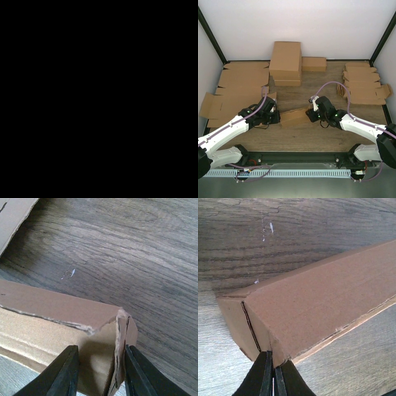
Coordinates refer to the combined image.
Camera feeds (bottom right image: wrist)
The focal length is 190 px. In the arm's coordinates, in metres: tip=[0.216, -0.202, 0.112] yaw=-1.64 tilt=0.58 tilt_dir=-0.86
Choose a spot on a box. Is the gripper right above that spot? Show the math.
Box: pixel (326, 297)
Where the gripper would land: (251, 343)
Gap right in the picture ≈ 0.038 m
Gap up in the picture ≈ 0.032 m
Picture right, in the arm's axes = (cos(yaw), sin(yaw)) = (cos(-1.64), sin(-1.64)) = (-0.069, -0.998)
Picture up, in the arm's axes = (-sin(yaw), cos(yaw)) = (0.998, -0.069)
Move = gap right · picture right + gap up · picture up = 0.038 · (-0.069, -0.998) + 0.032 · (0.998, -0.069) = (0.029, -0.040) m
New position = tip + move = (0.216, -0.202) + (0.029, -0.040) = (0.245, -0.242) m
Length of the move = √(0.029² + (-0.040)²) = 0.049 m
Lined up (within 0.02 m)? 0.049 ≥ 0.02, so no
